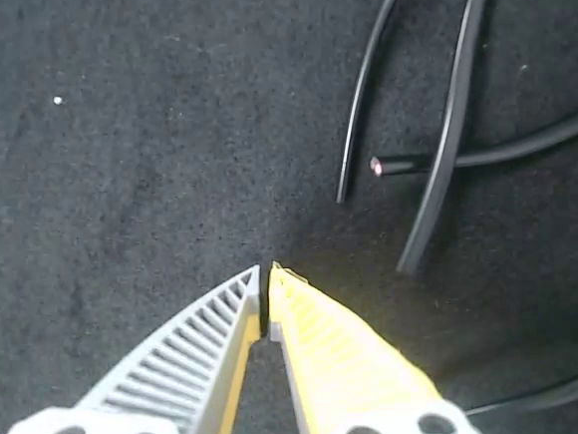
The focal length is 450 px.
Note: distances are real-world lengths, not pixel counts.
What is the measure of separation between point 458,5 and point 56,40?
0.108 m

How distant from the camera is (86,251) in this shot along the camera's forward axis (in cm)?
14.0

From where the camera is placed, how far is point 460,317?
0.126 m

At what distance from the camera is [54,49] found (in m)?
0.128

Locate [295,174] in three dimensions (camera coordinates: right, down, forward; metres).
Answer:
(0.002, -0.012, 0.125)

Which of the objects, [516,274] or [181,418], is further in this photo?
[516,274]

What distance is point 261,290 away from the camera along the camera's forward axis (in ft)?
0.431

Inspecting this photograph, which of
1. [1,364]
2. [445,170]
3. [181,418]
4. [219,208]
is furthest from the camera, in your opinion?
[1,364]

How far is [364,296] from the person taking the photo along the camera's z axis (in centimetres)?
12.9

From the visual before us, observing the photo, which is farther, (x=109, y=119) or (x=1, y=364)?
(x=1, y=364)

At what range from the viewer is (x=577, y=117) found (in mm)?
111

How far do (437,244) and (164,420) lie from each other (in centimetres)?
8.3

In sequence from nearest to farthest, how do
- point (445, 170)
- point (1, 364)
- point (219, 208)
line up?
point (445, 170), point (219, 208), point (1, 364)

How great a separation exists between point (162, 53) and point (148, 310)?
0.076 metres

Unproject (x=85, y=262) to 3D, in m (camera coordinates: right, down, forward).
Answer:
(-0.063, 0.014, 0.141)

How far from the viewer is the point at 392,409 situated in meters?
0.074

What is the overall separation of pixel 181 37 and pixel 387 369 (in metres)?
0.098

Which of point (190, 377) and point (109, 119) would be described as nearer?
point (190, 377)

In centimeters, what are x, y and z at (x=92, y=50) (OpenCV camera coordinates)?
(-5.5, -4.6, 12.6)

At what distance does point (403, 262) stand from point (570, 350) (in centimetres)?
5.3

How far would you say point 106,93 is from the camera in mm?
128

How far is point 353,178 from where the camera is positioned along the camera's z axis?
0.403 ft
